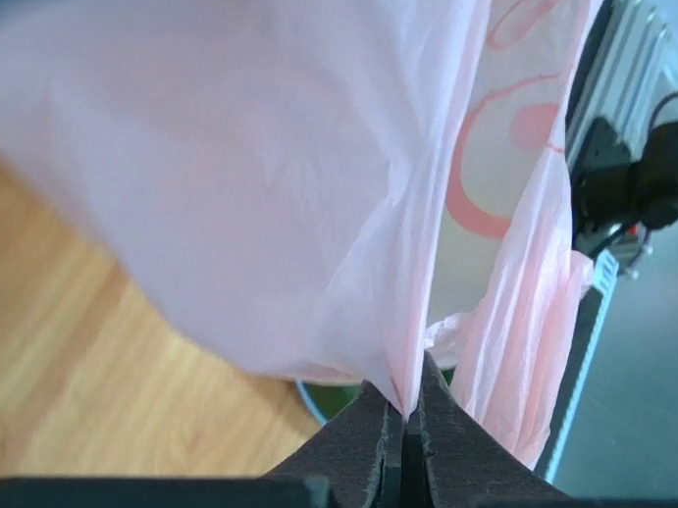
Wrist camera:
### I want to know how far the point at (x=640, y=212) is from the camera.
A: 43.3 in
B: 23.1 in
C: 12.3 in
B: 23.1 in

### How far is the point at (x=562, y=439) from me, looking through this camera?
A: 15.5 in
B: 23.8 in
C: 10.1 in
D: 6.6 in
B: 23.8 in

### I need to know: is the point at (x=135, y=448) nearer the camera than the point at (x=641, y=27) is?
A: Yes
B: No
A: Yes

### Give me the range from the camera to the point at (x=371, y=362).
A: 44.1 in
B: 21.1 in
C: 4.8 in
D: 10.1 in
C: 4.8 in

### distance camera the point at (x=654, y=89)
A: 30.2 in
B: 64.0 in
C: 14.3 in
A: 30.2 in

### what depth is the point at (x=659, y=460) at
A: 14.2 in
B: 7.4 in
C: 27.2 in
C: 27.2 in

